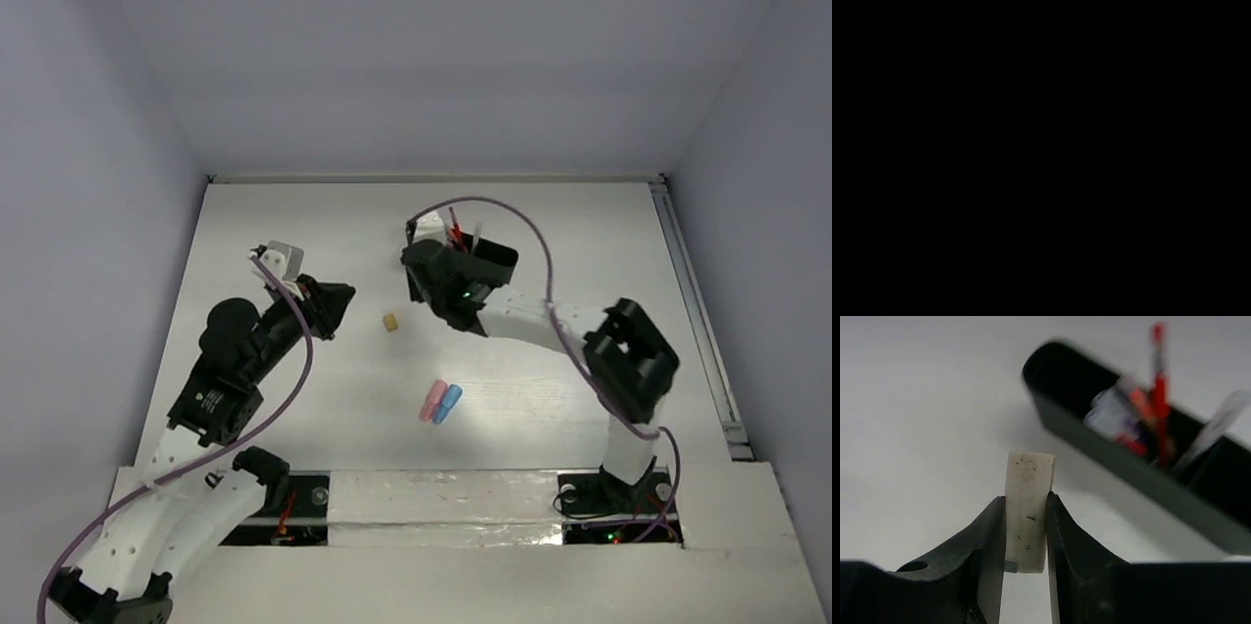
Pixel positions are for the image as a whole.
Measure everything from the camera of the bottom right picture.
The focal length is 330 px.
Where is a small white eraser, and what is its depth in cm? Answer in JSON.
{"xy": [1029, 513], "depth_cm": 14.7}
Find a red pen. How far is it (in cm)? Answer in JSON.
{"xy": [1159, 376], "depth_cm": 22.2}
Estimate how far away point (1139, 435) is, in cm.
25.0
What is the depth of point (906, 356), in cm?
40.7
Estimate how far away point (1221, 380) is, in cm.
34.9
